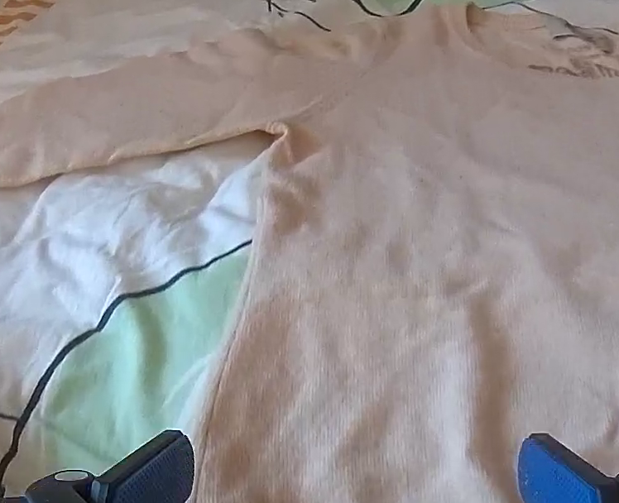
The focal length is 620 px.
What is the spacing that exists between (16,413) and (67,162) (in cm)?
16.9

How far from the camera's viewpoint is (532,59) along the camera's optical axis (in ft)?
1.273

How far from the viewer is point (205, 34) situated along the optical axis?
455mm

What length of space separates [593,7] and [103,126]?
390mm

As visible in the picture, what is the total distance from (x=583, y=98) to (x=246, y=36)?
0.237 meters

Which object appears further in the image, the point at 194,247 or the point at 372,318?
the point at 194,247

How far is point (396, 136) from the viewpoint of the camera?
1.120 ft

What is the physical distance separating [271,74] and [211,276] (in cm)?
17.0

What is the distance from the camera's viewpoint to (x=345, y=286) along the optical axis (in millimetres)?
264

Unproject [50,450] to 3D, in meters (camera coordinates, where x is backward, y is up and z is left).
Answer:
(-0.232, -0.080, 0.109)

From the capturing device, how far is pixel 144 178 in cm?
33.9

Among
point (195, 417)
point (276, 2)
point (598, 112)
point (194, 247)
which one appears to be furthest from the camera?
point (276, 2)

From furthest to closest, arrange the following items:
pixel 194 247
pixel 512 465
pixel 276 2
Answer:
1. pixel 276 2
2. pixel 194 247
3. pixel 512 465

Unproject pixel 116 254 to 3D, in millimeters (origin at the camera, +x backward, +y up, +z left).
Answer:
(-298, 0, 97)

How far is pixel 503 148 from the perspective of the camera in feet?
1.073

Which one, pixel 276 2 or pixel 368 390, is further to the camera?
pixel 276 2

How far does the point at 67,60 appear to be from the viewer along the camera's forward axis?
17.88 inches

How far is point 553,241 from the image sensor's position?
0.271 meters

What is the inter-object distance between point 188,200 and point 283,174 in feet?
0.170

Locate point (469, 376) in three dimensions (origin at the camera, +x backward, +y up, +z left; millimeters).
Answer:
(-227, -47, -61)

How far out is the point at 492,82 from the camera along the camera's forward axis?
37.2 cm

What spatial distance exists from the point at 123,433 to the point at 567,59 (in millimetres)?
359
